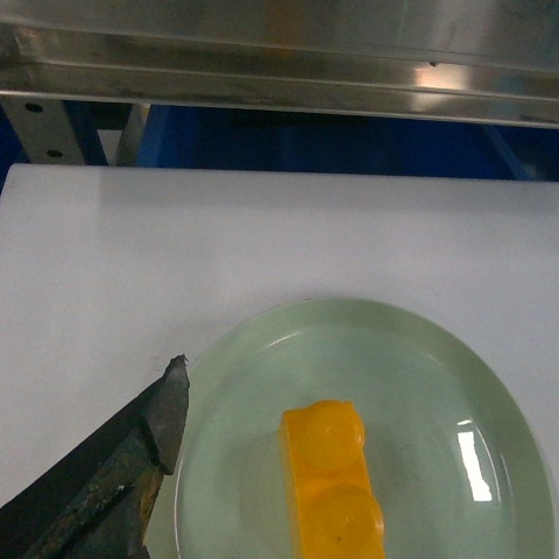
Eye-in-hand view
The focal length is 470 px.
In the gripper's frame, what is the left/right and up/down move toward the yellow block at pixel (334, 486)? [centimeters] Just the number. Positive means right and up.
(-0.7, -7.4)

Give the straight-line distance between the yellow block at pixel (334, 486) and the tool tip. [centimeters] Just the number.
8.2

